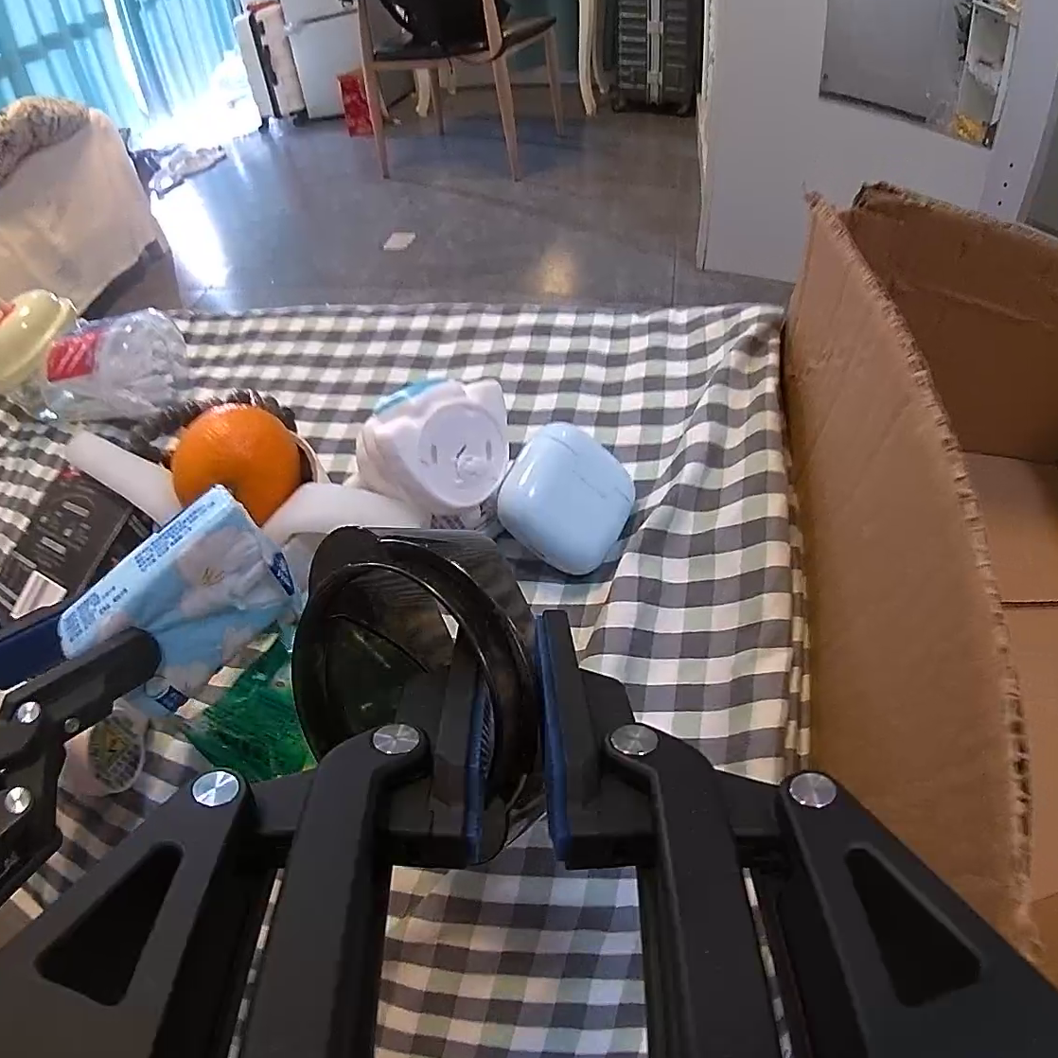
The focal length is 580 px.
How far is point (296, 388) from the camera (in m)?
0.30
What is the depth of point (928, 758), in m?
0.09
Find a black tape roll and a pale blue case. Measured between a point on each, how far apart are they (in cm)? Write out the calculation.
Black tape roll: at (409, 645), depth ≈ 11.8 cm
Pale blue case: at (567, 499), depth ≈ 20.7 cm
Offset across the image ≈ 4.9 cm
Depth offset = 20.7 - 11.8 = 8.9 cm
Straight-line distance = √(offset across the image² + depth offset²) = √(4.9² + 8.9²) = 10.2 cm
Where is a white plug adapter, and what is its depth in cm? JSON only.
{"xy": [437, 456], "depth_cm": 19.2}
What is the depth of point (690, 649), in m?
0.18
